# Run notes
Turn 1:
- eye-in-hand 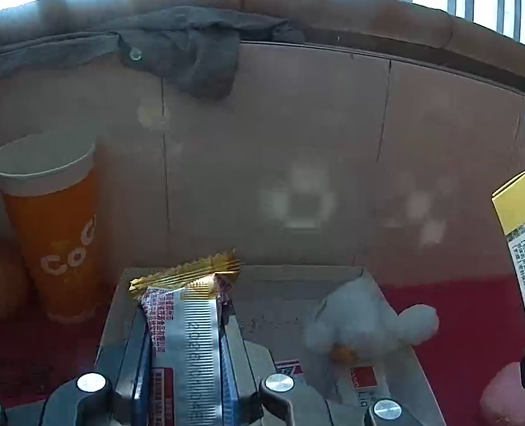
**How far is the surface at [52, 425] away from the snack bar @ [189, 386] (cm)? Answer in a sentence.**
The 3D distance between the surface at [52, 425] and the snack bar @ [189, 386] comes to 4.1 centimeters.

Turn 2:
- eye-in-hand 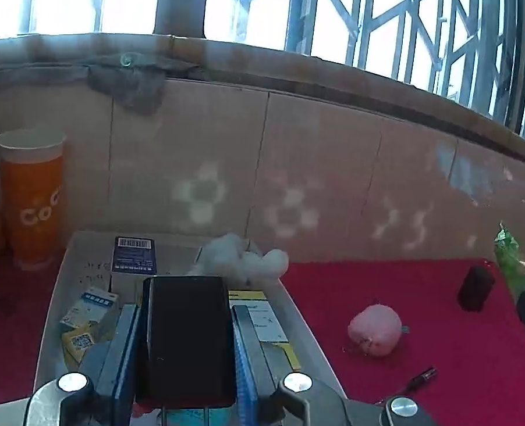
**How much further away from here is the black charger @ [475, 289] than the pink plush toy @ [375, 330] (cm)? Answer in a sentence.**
Relative to the camera, the black charger @ [475, 289] is deeper than the pink plush toy @ [375, 330] by 12.9 centimeters.

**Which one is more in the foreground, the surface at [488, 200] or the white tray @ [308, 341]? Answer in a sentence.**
Depth-wise, of the surface at [488, 200] and the white tray @ [308, 341], the nearer is the white tray @ [308, 341].

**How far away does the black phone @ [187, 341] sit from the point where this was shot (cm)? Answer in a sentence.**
The depth of the black phone @ [187, 341] is 10.1 centimeters.

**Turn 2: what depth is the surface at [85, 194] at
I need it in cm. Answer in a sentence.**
The surface at [85, 194] appears at a camera distance of 42.3 centimeters.

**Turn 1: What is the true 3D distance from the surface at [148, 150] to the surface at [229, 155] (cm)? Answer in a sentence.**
As the crow flies, the surface at [148, 150] to the surface at [229, 155] is 6.9 centimeters.

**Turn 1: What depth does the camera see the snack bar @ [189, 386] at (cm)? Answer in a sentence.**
The estimated depth of the snack bar @ [189, 386] from the camera is 8.9 centimeters.

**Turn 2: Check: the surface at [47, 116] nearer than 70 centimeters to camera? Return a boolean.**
True

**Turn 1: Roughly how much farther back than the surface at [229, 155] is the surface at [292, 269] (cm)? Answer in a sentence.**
The depth of the surface at [292, 269] exceeds that of the surface at [229, 155] by 5.9 centimeters.

